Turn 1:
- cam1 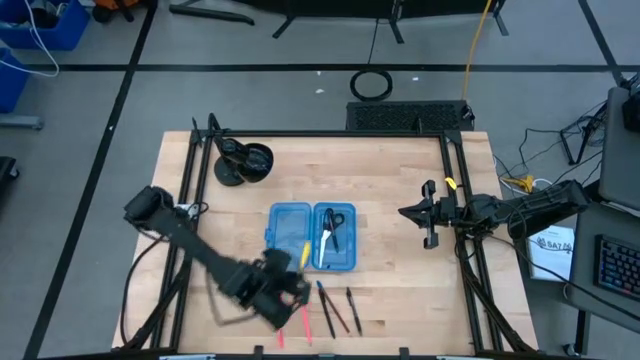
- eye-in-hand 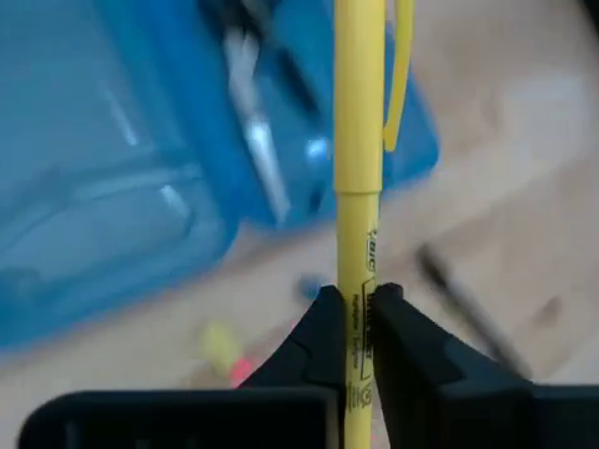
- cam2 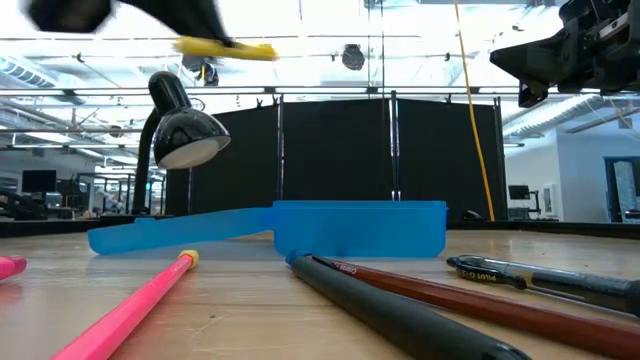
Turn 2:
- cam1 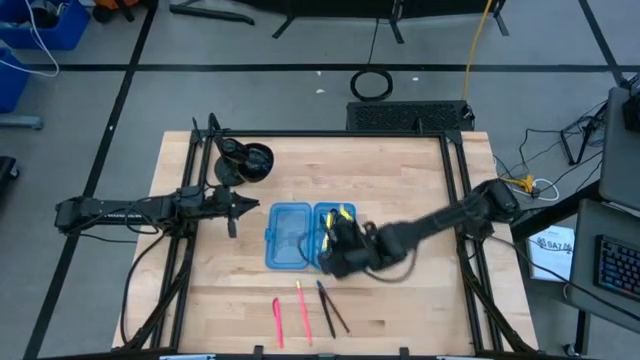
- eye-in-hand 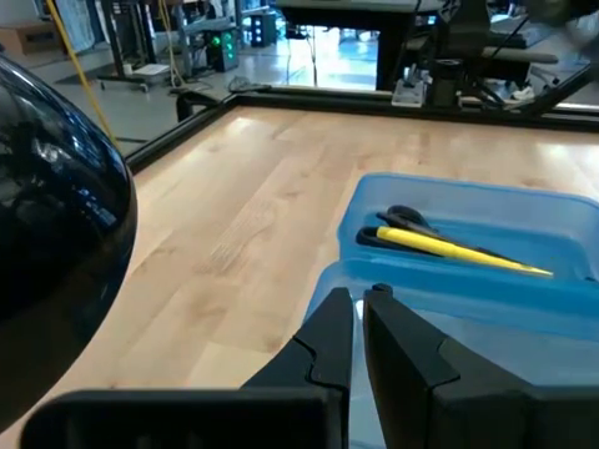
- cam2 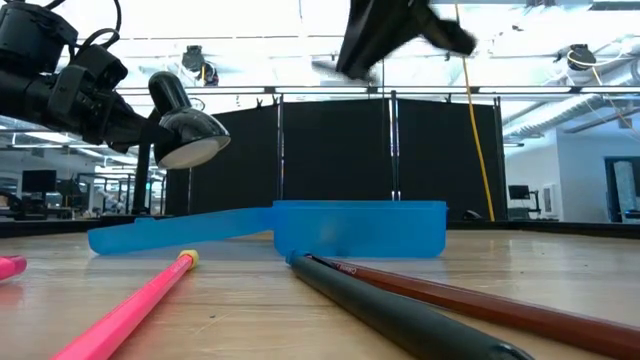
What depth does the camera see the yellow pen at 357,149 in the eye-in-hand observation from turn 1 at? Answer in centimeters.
9 cm
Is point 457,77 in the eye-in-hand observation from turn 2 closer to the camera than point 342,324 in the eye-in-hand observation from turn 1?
no
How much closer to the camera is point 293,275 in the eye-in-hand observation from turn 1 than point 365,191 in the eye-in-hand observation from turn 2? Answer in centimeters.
15 cm
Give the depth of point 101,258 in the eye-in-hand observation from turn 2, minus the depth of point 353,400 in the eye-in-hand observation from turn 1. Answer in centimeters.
2 cm
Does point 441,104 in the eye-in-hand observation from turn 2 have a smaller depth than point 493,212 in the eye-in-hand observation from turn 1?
no
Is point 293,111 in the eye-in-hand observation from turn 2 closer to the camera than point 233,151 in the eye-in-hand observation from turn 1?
no
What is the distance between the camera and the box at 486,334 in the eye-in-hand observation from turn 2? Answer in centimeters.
27 cm
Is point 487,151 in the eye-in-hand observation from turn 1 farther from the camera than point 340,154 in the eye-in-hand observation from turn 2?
no
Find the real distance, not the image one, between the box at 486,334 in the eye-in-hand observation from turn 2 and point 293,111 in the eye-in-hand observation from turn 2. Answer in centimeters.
57 cm
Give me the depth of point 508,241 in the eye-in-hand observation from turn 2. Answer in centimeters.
36 cm
